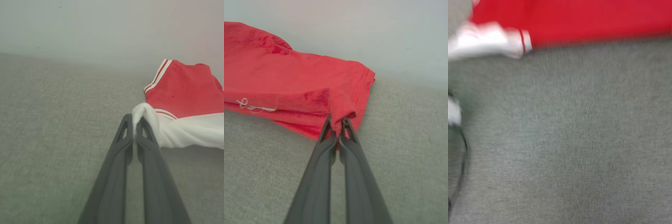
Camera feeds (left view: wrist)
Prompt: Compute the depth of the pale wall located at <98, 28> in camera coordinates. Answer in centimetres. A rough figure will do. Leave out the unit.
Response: 38

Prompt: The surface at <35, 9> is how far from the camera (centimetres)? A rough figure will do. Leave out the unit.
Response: 37

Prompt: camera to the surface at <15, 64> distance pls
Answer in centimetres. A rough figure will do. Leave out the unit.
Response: 27

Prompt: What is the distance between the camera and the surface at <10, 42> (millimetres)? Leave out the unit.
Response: 449

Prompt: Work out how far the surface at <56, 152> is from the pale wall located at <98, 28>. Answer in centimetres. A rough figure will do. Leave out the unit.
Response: 33

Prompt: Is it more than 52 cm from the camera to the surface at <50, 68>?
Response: No

